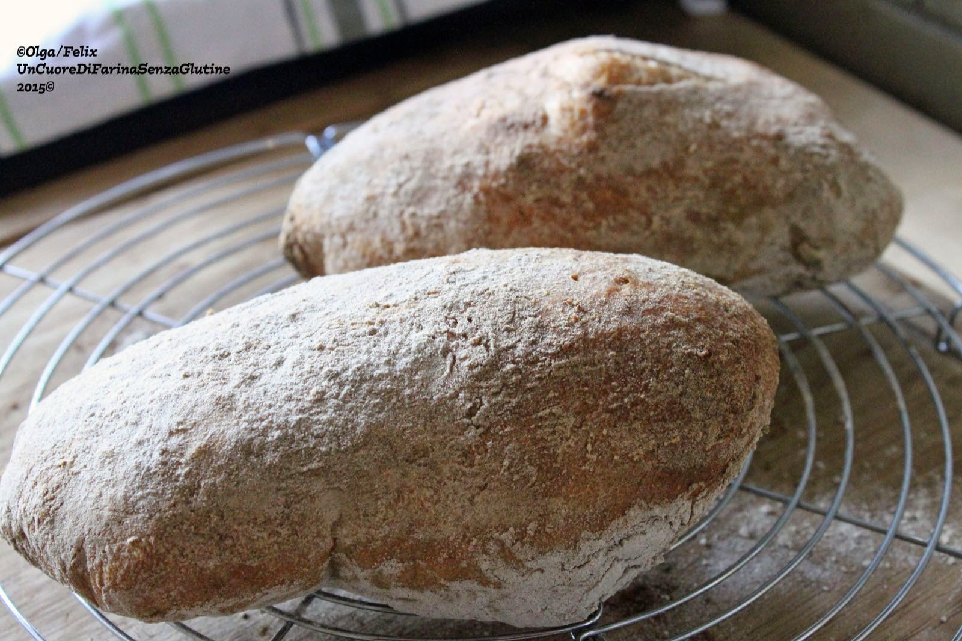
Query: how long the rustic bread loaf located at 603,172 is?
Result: About 0.200 m.
